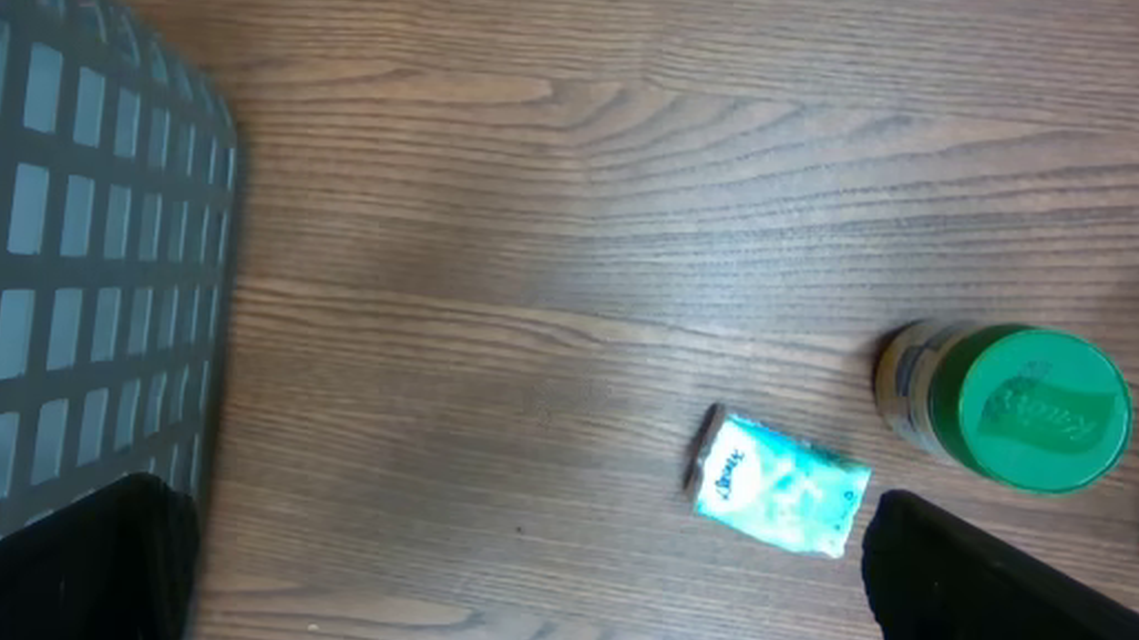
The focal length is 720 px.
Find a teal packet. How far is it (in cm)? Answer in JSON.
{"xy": [778, 488], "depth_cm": 34.3}
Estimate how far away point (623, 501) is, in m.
0.376
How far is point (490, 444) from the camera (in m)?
0.383
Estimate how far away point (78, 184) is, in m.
0.231
